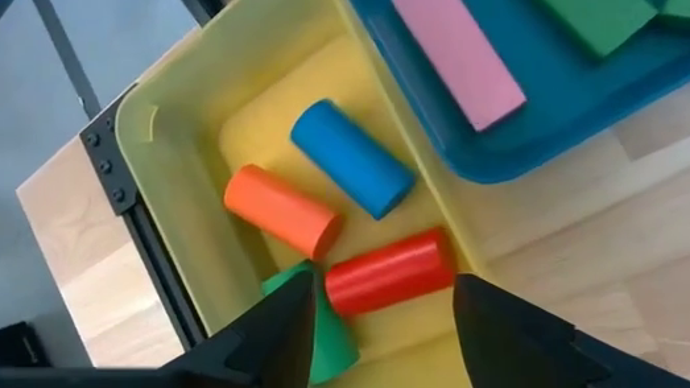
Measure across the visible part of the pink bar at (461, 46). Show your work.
True size ≈ 2.5 cm
Endpoints: (433, 65), (483, 32)
Size in pixels = √((483 − 433)² + (65 − 32)²) = 60 px
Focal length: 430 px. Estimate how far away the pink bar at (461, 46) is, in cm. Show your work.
Depth = focal length × true size / size in pixels = 430 × 2.5 / 60 = 17.9 cm
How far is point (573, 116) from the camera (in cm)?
18.8
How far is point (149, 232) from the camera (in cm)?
26.8
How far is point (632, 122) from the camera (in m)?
0.182
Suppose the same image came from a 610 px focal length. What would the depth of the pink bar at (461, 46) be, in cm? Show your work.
Depth = focal length × true size / size in pixels = 610 × 2.5 / 60 = 25.4 cm
